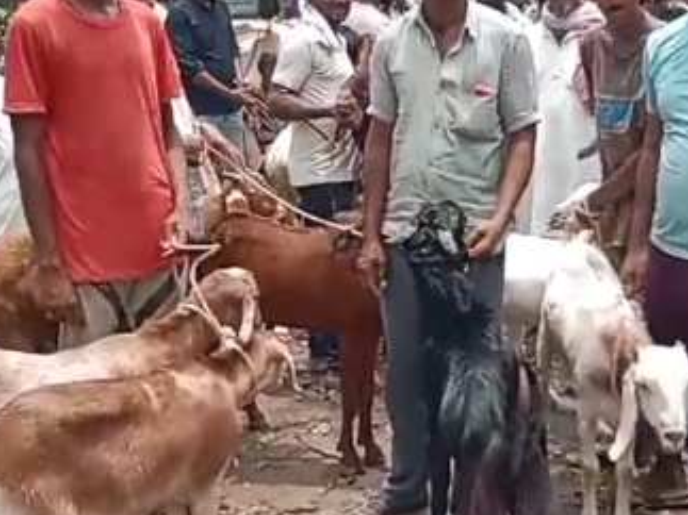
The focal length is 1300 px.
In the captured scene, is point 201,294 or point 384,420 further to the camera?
point 384,420

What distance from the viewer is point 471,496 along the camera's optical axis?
11.1 ft

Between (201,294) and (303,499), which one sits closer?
(201,294)

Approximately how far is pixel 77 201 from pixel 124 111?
30 centimetres

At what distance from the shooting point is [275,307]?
507cm

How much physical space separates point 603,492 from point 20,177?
2.29 m

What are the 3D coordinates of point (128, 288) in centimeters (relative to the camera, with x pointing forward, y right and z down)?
(398, -66, 9)

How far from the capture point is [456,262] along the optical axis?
3.77 meters

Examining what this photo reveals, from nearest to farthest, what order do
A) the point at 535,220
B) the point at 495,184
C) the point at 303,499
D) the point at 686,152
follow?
1. the point at 686,152
2. the point at 495,184
3. the point at 303,499
4. the point at 535,220

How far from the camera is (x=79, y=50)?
144 inches

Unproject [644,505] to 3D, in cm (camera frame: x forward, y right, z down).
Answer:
(448, 103, 85)

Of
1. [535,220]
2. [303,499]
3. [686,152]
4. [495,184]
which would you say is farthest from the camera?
[535,220]

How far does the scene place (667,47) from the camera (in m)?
3.45

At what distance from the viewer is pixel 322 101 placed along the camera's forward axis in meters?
6.12

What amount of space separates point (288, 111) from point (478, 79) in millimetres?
2219

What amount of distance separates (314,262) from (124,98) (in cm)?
145

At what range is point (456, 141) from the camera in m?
3.92

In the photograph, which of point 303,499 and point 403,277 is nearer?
point 403,277

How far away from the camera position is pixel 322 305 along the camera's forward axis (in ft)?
16.5

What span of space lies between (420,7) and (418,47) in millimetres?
129

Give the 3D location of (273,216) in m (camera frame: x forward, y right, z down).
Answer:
(5.55, -0.30, -0.18)

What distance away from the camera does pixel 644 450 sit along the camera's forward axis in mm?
4308

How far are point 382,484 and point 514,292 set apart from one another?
88 centimetres
